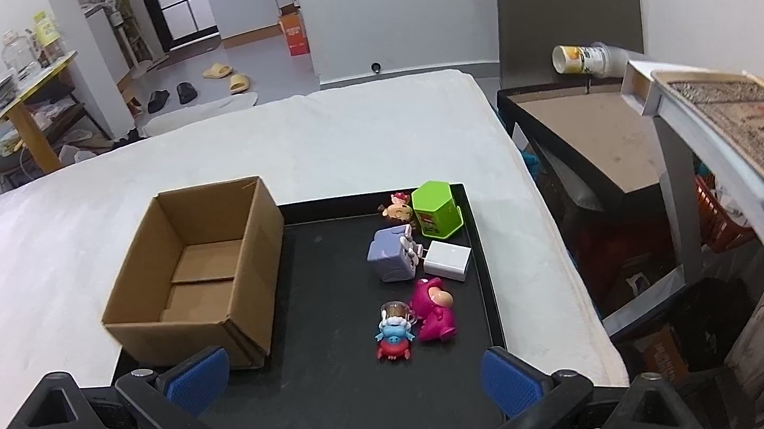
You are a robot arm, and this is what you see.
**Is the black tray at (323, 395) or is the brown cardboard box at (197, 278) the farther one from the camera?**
The brown cardboard box

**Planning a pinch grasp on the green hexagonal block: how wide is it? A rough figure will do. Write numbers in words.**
Five centimetres

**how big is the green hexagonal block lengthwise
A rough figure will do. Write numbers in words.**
Seven centimetres

